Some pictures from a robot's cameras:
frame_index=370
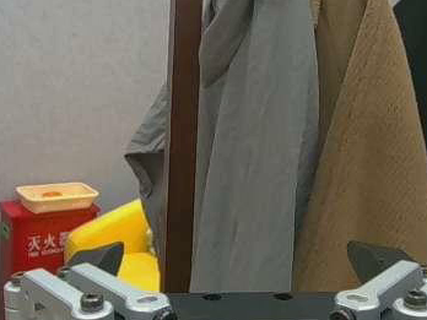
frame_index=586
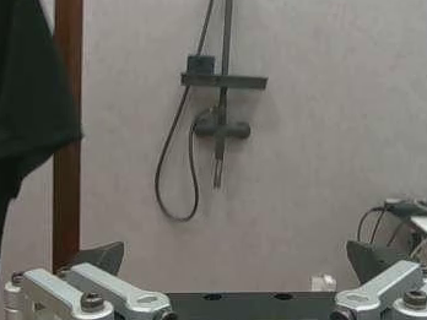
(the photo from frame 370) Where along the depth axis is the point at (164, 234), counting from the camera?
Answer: Roughly 0.647 m from the viewpoint.
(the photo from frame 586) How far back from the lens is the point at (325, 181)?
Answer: I'd estimate 1.691 m.
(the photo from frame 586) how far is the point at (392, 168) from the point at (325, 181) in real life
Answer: Looks like 0.231 m.
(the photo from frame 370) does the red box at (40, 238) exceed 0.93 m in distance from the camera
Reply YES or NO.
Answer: YES
